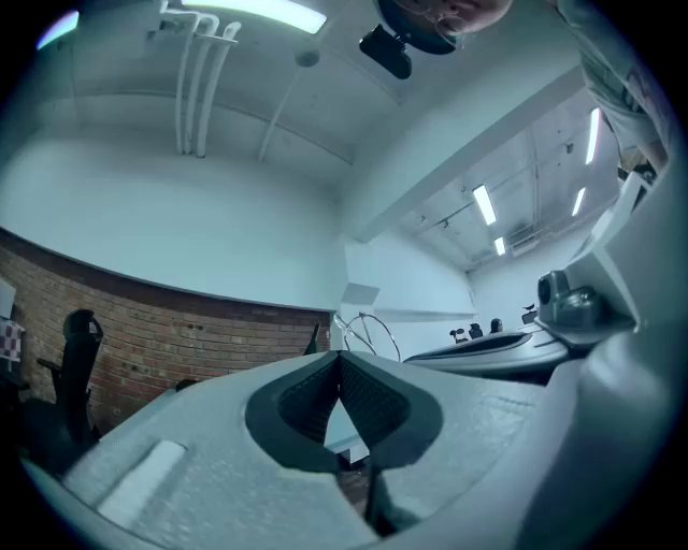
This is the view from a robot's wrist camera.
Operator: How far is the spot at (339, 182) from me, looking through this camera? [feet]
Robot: 6.9 feet
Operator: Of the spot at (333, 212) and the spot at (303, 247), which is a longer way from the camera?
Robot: The spot at (333, 212)
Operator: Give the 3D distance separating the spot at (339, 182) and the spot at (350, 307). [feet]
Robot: 5.7 feet
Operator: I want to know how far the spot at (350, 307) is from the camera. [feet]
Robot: 4.9 feet
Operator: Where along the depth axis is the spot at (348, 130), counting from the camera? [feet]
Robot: 5.2 feet
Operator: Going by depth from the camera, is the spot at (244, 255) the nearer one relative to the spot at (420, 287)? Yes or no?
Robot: Yes
